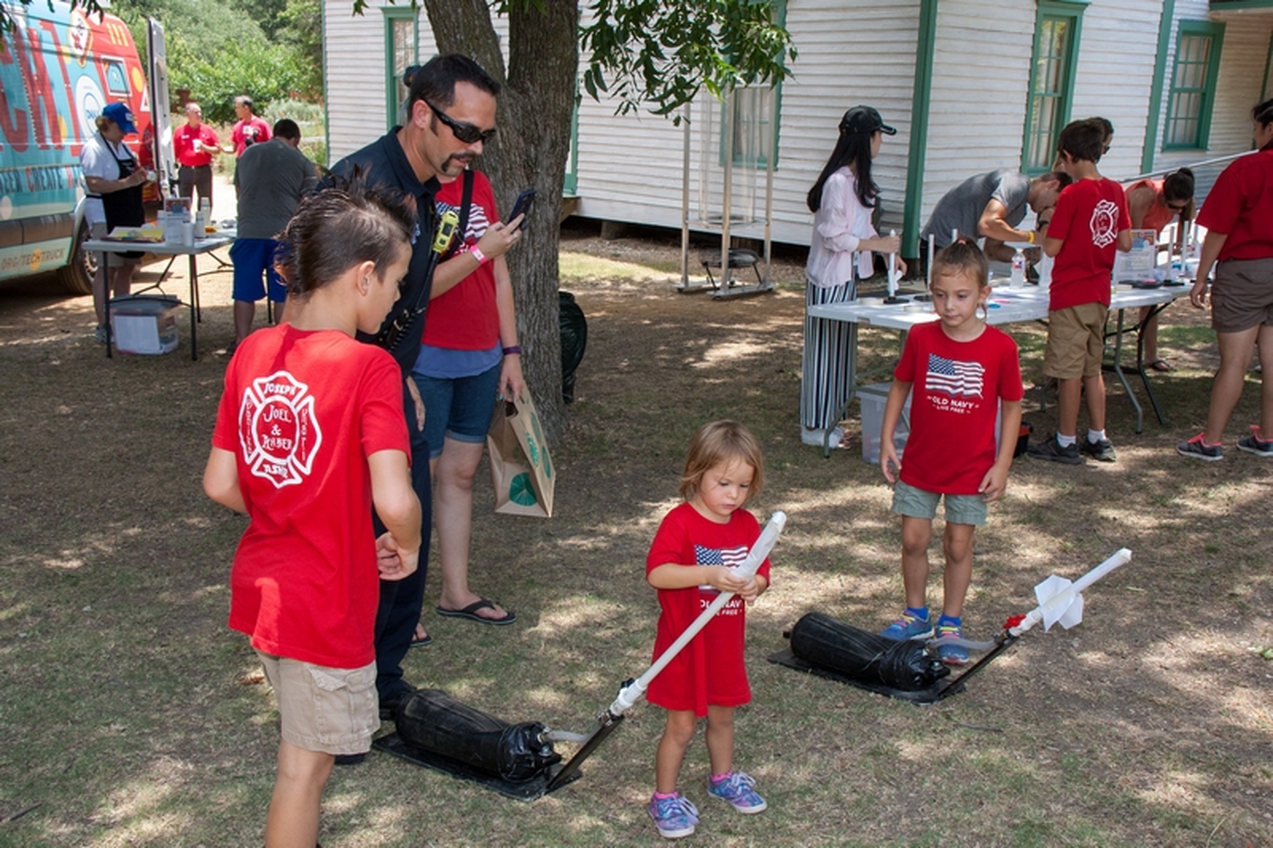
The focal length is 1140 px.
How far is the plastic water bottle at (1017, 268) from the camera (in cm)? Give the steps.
Edges: (1018, 249), (1017, 287)
Actual size ≈ 23.4 cm
Size in the image = √((1018 - 1017)² + (287 - 249)²) = 38 px
Distance from the camera = focal length × actual size / size in the image = 1140 × 23.4 / 38 = 702.0 cm
